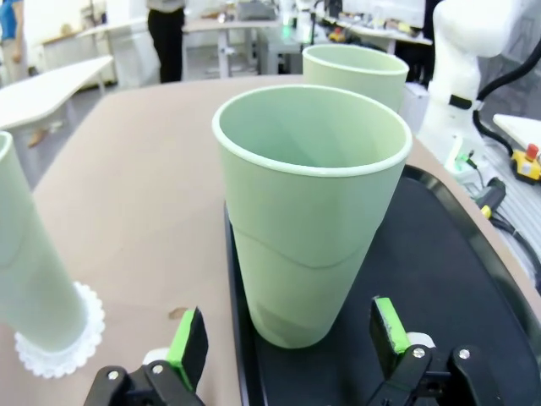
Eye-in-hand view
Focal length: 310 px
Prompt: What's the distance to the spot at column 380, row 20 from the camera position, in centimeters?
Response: Looks like 174.3 centimeters.

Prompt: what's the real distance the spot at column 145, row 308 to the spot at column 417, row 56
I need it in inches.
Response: About 98.6 inches, straight-line.

